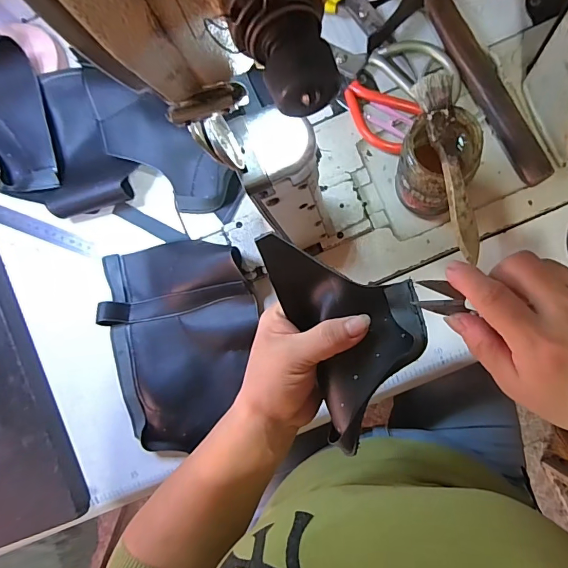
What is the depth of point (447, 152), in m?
0.31
